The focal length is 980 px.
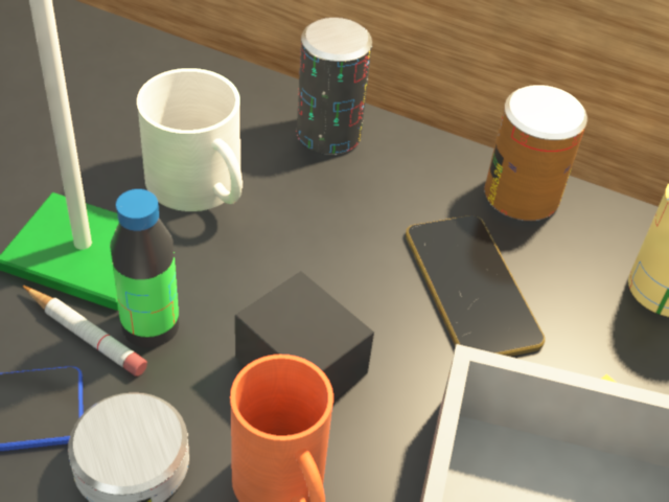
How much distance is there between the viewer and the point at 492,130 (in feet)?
3.956

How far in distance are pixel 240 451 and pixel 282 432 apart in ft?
0.274

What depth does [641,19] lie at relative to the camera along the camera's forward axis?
1.026 metres

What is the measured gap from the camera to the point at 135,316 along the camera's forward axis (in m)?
0.780

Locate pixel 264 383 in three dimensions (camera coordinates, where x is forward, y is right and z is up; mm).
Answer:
(695, -49, -93)

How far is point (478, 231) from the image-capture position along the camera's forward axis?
2.999ft

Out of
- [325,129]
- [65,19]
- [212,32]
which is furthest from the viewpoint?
[212,32]

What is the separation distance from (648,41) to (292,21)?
0.435 metres

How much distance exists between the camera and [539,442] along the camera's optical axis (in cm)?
76.9

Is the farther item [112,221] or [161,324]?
[112,221]

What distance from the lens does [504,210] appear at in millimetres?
935

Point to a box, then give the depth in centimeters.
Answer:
(305, 332), 76.0 centimeters

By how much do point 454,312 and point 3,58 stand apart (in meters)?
0.565

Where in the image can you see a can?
(332,85)

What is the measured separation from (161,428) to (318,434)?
0.134 meters

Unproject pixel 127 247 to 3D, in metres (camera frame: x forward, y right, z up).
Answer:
(0.730, -0.154, 0.003)

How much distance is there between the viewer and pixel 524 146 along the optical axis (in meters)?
0.874

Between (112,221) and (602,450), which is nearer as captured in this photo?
(602,450)

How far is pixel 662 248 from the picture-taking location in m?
0.822

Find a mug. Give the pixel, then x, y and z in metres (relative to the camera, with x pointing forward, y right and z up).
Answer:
(190, 155), at (0.867, -0.127, 0.084)
